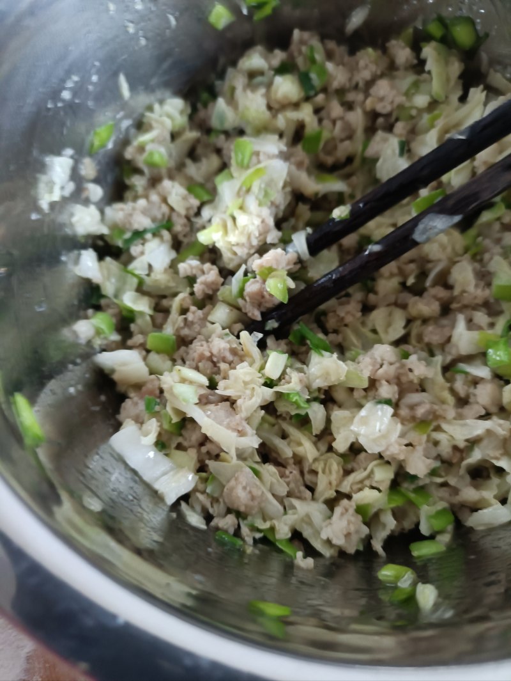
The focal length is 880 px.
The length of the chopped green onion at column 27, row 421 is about 15 mm.
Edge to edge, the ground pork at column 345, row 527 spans 13 mm.
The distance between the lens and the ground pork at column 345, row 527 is 244 mm.
